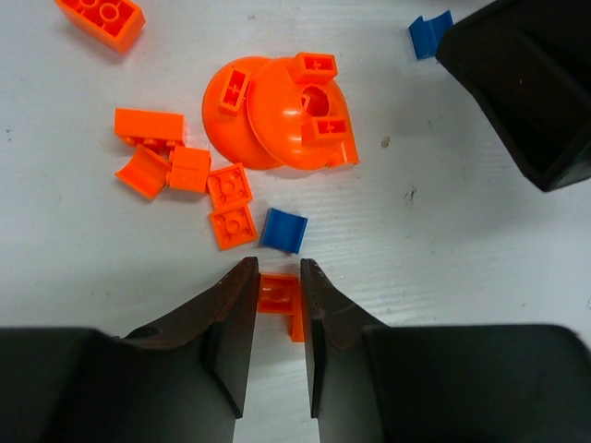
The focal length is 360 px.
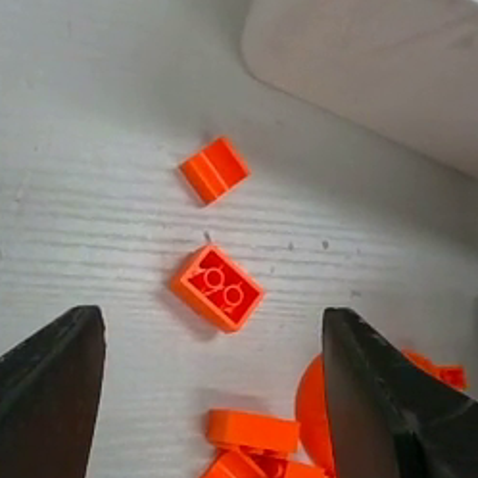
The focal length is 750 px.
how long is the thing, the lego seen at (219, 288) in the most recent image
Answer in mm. 27 millimeters
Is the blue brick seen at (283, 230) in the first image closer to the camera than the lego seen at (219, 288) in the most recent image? Yep
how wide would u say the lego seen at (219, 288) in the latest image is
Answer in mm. 19 millimeters
